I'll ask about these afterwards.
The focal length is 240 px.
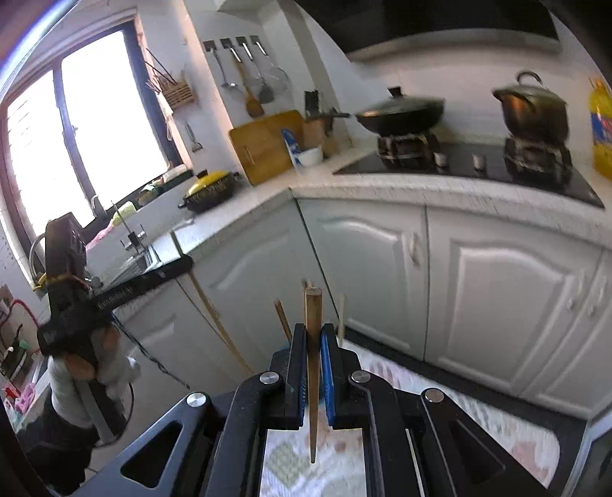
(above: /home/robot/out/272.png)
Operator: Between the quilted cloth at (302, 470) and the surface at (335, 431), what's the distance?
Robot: 9.5 cm
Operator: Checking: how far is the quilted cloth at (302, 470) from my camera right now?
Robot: 29.3 cm
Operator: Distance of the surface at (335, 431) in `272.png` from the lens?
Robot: 34.5 cm
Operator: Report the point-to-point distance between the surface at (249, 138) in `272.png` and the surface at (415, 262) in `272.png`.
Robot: 81.6 cm
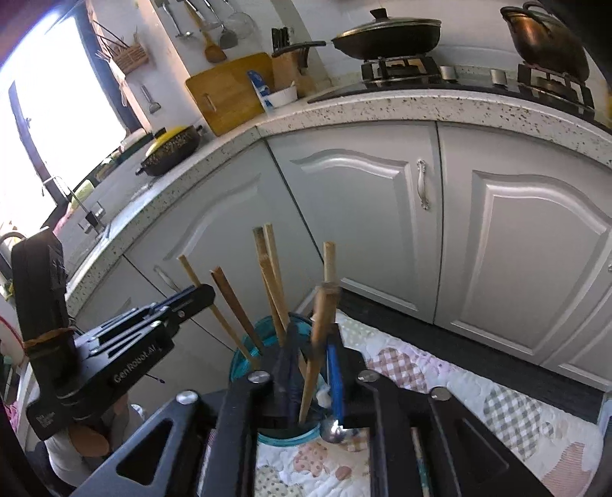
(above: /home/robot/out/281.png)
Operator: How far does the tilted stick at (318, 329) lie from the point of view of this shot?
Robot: 11.2 cm
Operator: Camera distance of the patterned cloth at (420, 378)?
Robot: 25.4 cm
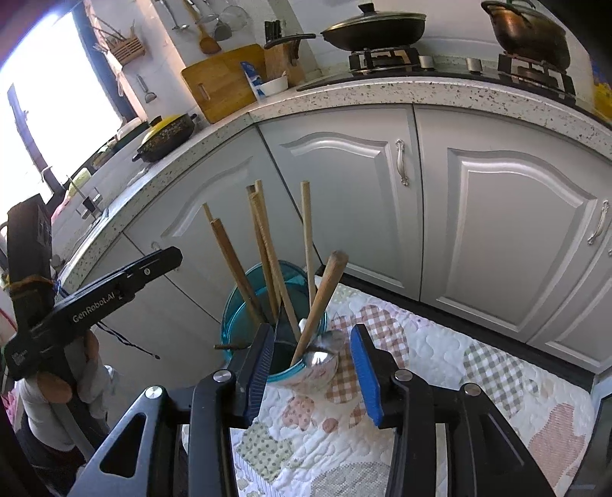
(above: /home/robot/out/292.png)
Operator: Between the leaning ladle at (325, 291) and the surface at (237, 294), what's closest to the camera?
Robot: the leaning ladle at (325, 291)
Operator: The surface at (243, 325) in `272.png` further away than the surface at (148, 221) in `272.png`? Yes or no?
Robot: no
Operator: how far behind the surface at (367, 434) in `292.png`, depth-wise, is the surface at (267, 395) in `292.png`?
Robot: 7.4 cm
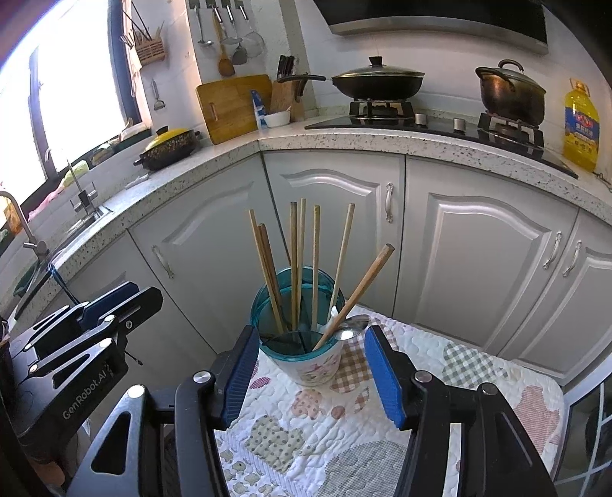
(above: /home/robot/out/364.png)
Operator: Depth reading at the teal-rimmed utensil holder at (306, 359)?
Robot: 24.4 cm
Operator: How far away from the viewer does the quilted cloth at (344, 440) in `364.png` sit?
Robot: 25.4 cm
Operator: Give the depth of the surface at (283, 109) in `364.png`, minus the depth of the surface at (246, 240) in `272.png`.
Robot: 15.6 cm
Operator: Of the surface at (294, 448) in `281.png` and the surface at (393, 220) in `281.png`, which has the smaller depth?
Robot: the surface at (294, 448) in `281.png`
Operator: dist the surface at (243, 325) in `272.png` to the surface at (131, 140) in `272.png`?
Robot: 112.4 cm
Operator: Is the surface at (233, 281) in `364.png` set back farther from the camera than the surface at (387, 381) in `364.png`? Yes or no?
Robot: yes
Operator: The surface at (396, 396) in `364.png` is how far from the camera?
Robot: 7.1 cm
